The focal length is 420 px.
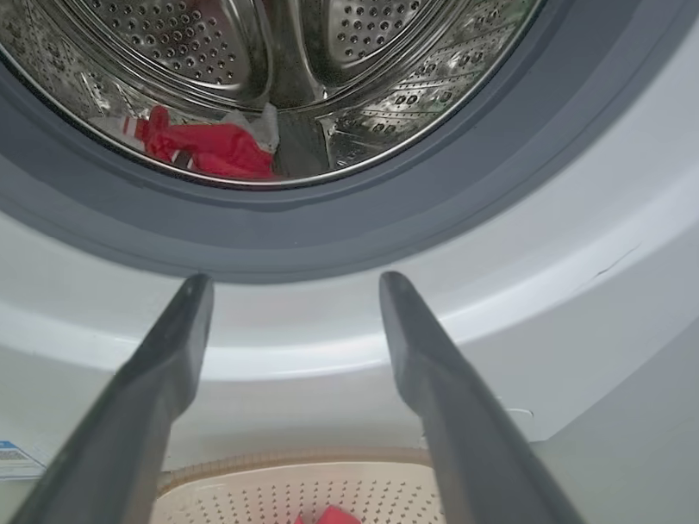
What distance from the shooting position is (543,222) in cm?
25.1

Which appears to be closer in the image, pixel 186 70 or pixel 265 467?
pixel 265 467

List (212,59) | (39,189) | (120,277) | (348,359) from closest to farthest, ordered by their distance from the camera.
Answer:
(39,189) < (120,277) < (348,359) < (212,59)

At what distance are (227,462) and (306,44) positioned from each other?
1.581 ft

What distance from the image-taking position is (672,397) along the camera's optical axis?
58.3 cm

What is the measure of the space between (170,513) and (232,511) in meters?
0.06

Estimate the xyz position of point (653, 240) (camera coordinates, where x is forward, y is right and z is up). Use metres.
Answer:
(0.248, 0.167, 0.012)

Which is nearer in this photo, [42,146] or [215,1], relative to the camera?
[42,146]

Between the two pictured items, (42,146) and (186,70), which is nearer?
(42,146)

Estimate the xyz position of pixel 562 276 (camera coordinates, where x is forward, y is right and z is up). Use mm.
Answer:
(274, 130, -9)

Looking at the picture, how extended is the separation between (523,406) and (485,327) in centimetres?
15.1

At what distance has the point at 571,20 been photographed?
0.20 meters

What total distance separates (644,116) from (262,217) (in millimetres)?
206

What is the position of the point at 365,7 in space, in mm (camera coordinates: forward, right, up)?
(513, 19, 309)

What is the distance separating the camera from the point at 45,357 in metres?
0.24

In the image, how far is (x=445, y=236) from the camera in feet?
0.80

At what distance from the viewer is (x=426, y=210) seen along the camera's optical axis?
231 mm

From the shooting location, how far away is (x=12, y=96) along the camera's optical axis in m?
0.21

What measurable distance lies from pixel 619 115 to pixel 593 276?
0.10 meters

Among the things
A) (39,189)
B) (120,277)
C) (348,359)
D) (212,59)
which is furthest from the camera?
(212,59)

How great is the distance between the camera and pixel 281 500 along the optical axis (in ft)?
1.24

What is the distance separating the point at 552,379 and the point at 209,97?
50.7 centimetres

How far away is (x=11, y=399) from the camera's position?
275 mm
